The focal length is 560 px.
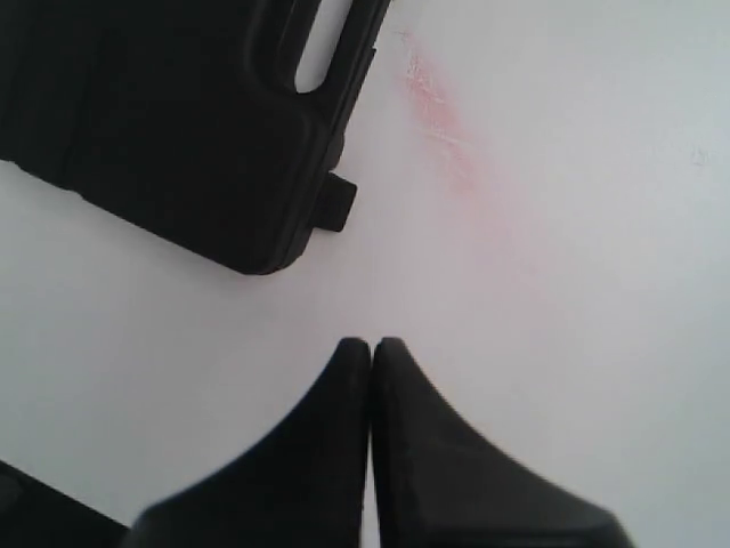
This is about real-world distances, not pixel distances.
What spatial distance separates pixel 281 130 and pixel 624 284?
0.604ft

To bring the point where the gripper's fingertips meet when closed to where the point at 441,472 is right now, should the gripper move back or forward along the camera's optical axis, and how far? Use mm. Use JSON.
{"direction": "back", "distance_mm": 55}

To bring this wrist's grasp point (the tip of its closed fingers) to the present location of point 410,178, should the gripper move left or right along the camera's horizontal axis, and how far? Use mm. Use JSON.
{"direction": "right", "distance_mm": 23}

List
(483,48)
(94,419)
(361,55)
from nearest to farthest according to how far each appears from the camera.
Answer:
(361,55)
(483,48)
(94,419)

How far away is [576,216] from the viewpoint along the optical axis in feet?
0.932

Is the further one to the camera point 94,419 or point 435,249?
point 94,419

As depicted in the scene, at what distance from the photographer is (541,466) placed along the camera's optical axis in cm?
30.2

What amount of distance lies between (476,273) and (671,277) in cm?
9.3

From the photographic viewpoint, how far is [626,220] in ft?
0.916

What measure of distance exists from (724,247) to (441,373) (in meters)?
0.151

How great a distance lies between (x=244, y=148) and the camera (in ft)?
0.839

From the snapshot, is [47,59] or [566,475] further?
[566,475]

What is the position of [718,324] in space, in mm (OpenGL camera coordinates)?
(172, -36, -275)

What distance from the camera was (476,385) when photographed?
0.304 metres

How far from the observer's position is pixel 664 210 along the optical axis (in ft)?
0.903

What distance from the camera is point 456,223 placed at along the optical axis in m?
0.297

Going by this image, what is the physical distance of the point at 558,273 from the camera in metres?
0.289

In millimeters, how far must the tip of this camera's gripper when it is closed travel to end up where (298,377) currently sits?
212

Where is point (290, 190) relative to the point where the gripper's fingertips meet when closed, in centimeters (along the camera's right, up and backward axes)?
(-3.5, 6.1, -13.4)

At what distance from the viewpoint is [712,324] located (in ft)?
0.906

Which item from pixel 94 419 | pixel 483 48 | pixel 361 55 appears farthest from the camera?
pixel 94 419

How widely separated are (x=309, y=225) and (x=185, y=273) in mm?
92

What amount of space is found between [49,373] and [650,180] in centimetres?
36.4

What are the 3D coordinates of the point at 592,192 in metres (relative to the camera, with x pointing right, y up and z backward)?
(0.114, 0.029, -0.281)

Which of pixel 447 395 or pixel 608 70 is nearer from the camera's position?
pixel 608 70

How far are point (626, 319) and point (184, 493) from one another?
268mm

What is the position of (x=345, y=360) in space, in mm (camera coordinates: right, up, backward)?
(-3, -20, -104)
